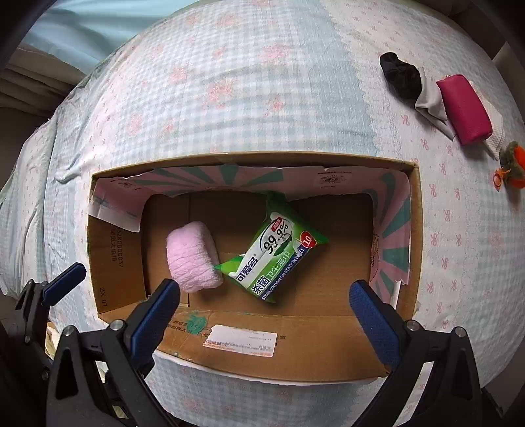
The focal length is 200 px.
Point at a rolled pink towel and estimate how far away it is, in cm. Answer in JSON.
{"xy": [192, 256], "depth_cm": 20.4}
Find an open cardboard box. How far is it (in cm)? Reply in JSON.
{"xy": [295, 348], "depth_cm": 15.6}
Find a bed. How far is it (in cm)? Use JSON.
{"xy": [262, 82], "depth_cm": 22.8}
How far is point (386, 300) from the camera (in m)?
0.141
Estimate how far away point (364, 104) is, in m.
0.200
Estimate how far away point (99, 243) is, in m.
0.185
